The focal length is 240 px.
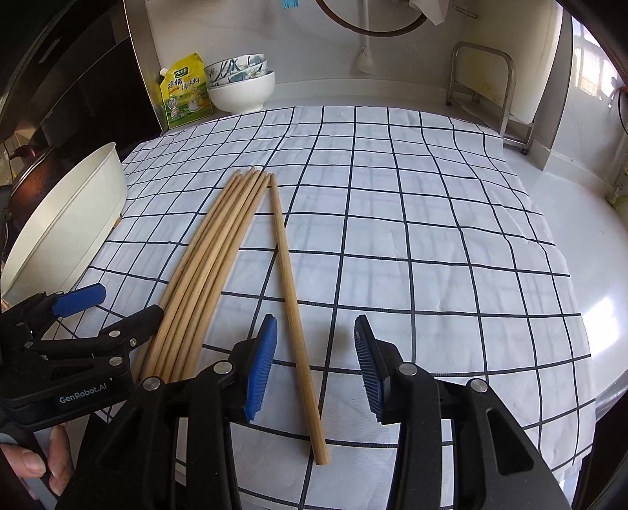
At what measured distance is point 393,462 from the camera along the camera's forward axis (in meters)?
0.086

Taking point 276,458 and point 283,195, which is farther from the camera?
point 283,195

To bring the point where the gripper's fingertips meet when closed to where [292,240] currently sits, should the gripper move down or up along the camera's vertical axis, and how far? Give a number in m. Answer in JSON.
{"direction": "up", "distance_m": 0.057}

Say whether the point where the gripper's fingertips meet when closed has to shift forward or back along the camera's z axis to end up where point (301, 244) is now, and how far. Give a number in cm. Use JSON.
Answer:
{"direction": "forward", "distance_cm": 4.6}

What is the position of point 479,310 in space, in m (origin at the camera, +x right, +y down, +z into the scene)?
(0.107, 0.028, 0.130)

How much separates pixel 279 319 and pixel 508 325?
0.152 meters

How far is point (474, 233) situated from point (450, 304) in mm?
76

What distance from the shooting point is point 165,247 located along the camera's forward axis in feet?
0.618

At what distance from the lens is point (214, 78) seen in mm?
302

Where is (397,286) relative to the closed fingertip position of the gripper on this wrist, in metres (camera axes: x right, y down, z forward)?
(0.051, -0.025, 0.018)

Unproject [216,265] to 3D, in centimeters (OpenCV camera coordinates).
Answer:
(-7.1, -0.2, 16.4)

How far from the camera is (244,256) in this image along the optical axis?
17.3 centimetres

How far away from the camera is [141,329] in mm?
113

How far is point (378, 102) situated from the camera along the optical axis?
0.385 metres

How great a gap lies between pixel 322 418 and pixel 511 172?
0.343 meters

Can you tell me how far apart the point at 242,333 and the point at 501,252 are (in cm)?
20.2

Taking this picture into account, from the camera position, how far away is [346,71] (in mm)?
386

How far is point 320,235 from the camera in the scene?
178 mm

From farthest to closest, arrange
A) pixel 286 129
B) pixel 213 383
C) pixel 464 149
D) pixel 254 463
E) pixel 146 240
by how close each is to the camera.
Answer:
pixel 286 129
pixel 464 149
pixel 146 240
pixel 254 463
pixel 213 383

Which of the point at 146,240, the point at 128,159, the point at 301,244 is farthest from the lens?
the point at 128,159

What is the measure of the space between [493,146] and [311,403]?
1.228 ft

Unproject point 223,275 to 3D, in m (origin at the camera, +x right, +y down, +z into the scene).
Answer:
(-0.064, 0.005, 0.160)

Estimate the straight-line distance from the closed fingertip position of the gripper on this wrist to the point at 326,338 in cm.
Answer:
0.7

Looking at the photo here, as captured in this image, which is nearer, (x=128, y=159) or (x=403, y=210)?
(x=403, y=210)

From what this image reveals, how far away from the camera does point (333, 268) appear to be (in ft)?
0.525

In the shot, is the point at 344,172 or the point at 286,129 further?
the point at 286,129

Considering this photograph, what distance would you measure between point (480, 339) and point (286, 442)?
0.413 feet
